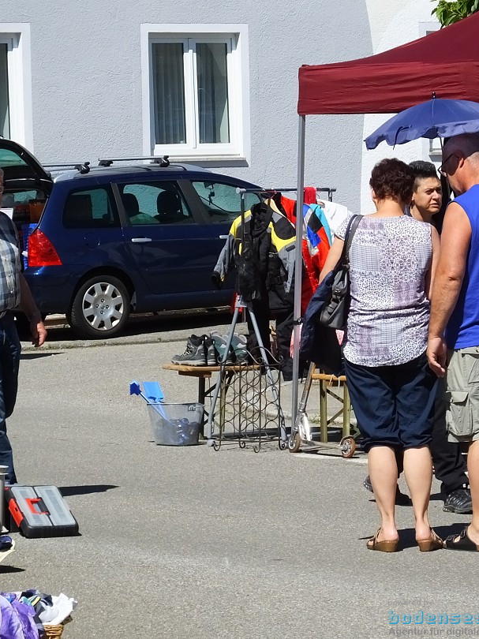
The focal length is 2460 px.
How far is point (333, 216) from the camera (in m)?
19.199
